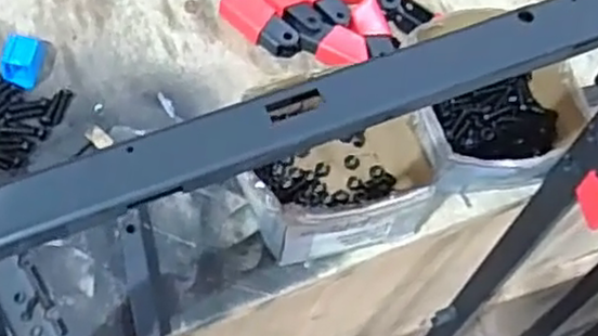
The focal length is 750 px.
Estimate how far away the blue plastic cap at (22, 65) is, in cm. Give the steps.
Endpoints: (22, 34), (22, 89)
Physical size: about 5.2 cm
Size in the image = 89 - 34 = 55 px
Depth = focal length * physical size / size in the image = 750 * 5.2 / 55 = 70.9 cm
